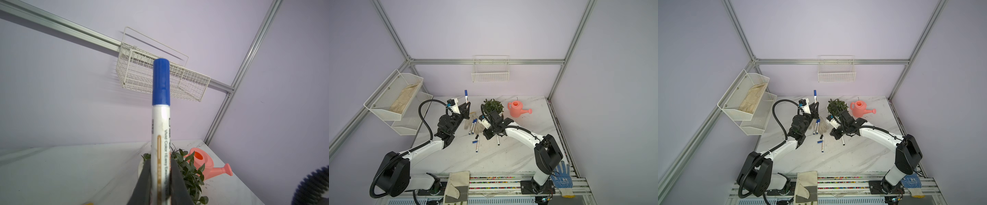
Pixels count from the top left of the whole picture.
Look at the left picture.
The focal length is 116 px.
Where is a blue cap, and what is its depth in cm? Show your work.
Location: (161, 81)
Opposite edges: (161, 58), (161, 104)
Apparent size = 104 − 58 = 46 px
Actual size ≈ 3.0 cm
Distance from the camera = focal length × actual size / apparent size = 116 × 3.0 / 46 = 7.6 cm
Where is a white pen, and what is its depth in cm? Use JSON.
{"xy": [161, 133], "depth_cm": 7.1}
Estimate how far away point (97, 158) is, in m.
0.422
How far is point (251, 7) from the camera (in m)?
0.550
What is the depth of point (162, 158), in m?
0.069
